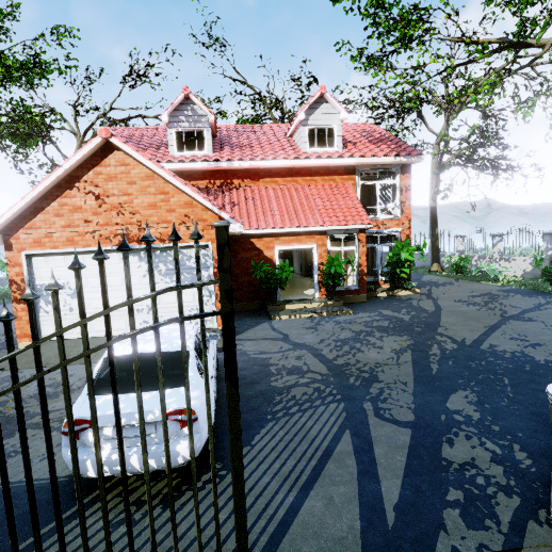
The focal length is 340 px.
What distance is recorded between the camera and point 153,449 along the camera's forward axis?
366cm

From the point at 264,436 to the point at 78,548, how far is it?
2500 millimetres

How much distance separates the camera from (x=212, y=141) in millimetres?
16435

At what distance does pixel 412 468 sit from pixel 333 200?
40.8ft

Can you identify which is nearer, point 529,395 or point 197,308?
point 529,395

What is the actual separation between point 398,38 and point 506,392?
38.4 feet

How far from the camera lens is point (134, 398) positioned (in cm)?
392

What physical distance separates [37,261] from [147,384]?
7196 mm

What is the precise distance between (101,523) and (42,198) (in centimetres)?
858

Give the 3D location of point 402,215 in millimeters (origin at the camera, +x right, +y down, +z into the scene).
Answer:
(6098, -2939, 16960)

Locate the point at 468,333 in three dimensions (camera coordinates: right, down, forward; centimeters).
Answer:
(531, 158, 972)

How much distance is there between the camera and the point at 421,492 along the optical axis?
3772 millimetres

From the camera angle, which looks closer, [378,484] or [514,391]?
[378,484]

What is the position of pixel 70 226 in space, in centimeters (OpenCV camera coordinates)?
(-568, -138, 917)

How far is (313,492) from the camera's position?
12.5 feet

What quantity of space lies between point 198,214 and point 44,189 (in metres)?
4.06

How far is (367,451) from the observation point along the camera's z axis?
4.52 metres

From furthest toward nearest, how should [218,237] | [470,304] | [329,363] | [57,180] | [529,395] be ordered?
[470,304] → [57,180] → [329,363] → [529,395] → [218,237]

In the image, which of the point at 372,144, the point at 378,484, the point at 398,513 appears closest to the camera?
the point at 398,513

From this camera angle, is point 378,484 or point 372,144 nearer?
point 378,484

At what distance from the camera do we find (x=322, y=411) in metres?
5.59

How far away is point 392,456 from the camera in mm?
4404

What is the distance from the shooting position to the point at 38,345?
2.33 metres
